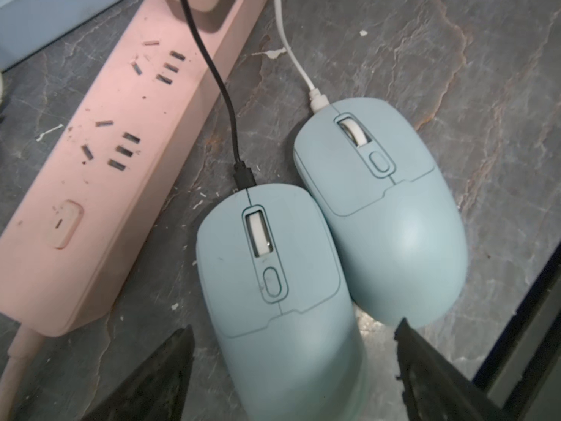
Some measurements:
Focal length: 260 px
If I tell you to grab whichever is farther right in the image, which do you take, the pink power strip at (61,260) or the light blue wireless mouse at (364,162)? the light blue wireless mouse
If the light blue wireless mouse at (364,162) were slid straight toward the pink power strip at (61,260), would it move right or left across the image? left
